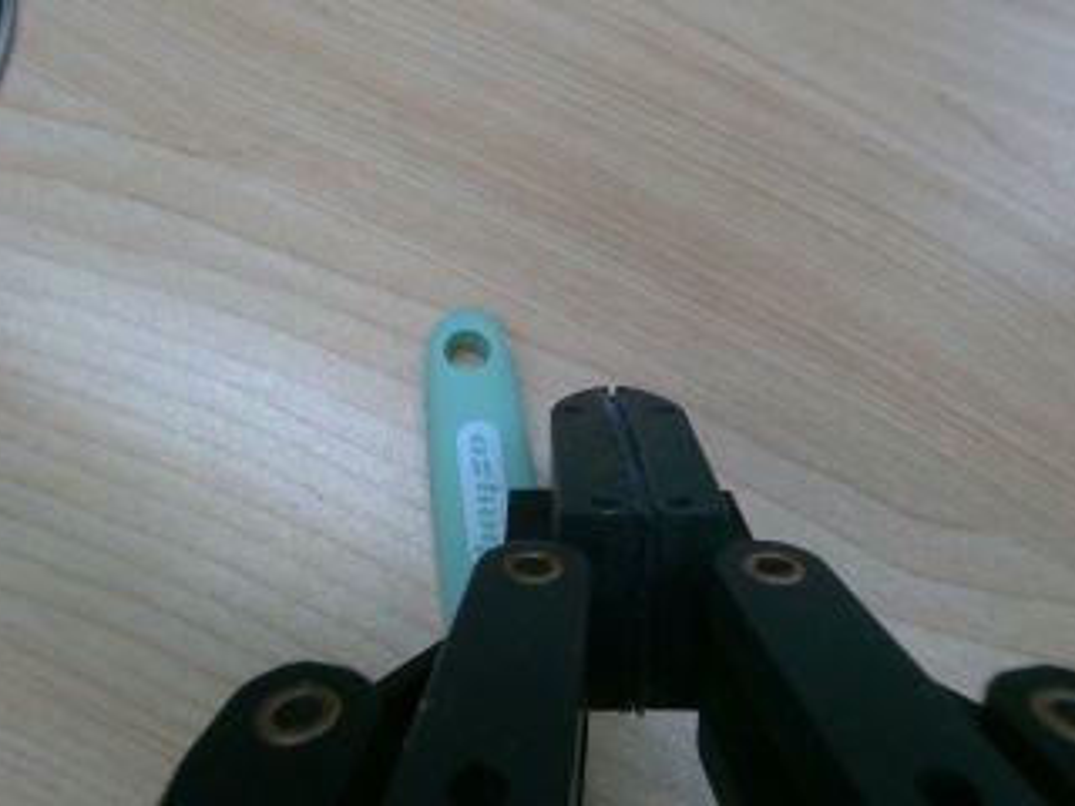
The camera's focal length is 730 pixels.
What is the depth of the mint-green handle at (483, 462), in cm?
12.4
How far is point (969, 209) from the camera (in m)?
0.156
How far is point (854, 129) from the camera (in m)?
0.162
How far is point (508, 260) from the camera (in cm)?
14.3
